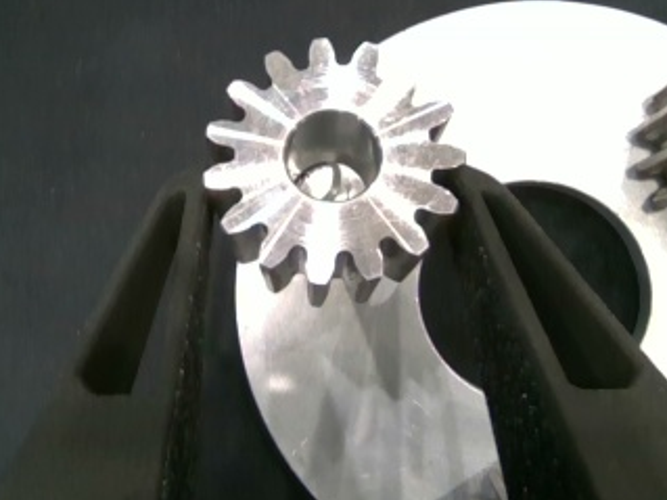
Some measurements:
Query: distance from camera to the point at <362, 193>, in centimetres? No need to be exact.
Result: 11 cm
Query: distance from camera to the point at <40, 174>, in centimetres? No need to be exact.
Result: 18 cm
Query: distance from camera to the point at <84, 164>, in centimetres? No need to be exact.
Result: 18 cm
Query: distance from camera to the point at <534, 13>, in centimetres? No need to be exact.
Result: 17 cm
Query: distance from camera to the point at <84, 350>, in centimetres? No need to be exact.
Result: 8 cm
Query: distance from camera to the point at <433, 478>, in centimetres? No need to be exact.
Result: 16 cm
